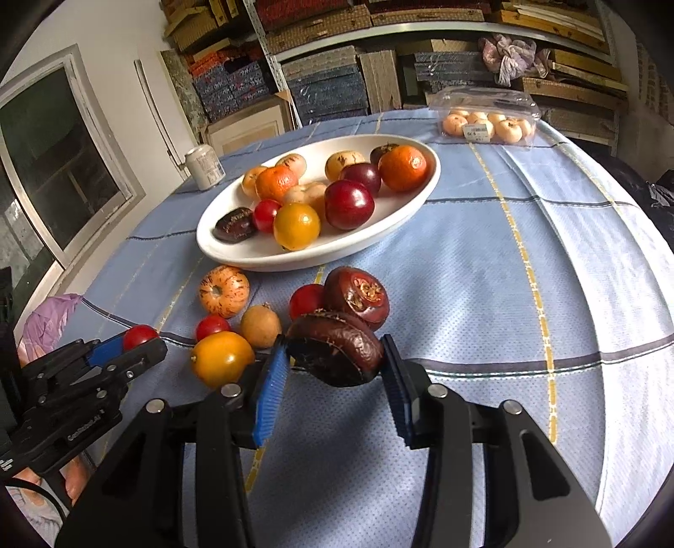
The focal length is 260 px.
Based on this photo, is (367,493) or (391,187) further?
(391,187)

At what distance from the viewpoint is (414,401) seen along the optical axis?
74 millimetres

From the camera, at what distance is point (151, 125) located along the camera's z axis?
1030 millimetres

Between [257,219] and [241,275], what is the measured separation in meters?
0.072

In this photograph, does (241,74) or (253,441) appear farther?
(241,74)

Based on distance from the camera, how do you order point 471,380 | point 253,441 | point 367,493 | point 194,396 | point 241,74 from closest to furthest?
point 253,441
point 367,493
point 471,380
point 194,396
point 241,74

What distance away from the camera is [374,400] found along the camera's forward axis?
0.122 metres

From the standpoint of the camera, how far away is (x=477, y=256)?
167 millimetres

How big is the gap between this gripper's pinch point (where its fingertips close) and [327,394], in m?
0.029

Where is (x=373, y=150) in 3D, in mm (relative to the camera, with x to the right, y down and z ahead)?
(46, -145, 269)

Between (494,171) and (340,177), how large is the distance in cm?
18.2

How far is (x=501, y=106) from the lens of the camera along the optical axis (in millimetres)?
268

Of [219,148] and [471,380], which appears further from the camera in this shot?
[219,148]

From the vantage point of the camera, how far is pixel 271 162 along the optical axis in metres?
0.333

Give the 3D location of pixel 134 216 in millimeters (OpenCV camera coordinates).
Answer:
(-1068, -330, 1058)

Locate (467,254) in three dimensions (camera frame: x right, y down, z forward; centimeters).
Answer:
(9.8, -1.7, 17.1)

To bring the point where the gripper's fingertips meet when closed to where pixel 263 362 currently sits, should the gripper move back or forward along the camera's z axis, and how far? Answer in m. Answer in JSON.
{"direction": "back", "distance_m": 0.028}

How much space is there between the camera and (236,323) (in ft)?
0.618

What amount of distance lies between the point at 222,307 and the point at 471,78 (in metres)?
1.350

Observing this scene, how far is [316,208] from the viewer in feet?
0.699

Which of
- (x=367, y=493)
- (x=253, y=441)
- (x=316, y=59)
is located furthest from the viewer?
(x=316, y=59)

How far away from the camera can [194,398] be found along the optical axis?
5.86 inches

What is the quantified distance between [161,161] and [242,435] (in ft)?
5.399

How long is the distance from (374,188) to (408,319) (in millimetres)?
124

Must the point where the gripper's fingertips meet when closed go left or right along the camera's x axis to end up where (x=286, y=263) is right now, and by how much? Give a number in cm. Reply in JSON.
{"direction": "left", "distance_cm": 3.2}

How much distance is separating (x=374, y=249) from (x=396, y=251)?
0.70 inches

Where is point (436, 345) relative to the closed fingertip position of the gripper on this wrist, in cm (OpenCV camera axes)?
(5.5, 0.0, 0.1)
